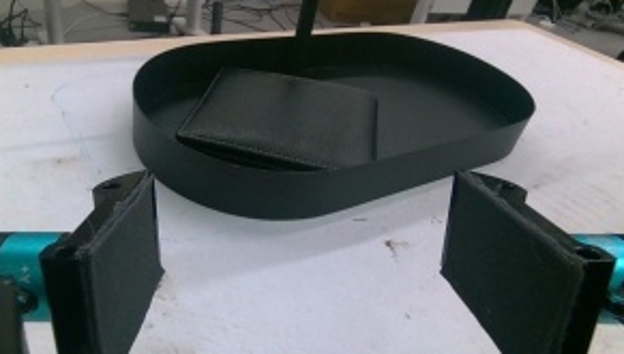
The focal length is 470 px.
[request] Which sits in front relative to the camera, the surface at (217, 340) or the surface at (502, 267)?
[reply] The surface at (502, 267).
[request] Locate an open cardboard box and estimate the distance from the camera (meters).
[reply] Can't see any open cardboard box.
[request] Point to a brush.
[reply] Can't see any brush.
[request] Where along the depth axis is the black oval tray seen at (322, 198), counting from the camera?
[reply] 0.239 m.
